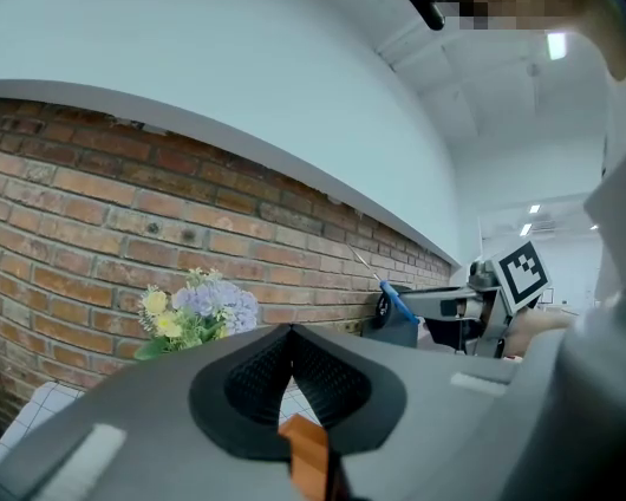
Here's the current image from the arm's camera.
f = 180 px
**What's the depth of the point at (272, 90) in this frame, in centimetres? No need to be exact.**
34 centimetres

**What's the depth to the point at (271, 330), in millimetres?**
100 millimetres

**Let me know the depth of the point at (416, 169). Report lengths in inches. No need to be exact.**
36 inches

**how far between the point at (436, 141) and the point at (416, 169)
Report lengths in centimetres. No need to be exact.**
108 centimetres

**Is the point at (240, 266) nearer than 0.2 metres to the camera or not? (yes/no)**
no

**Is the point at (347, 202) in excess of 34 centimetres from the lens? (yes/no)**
yes

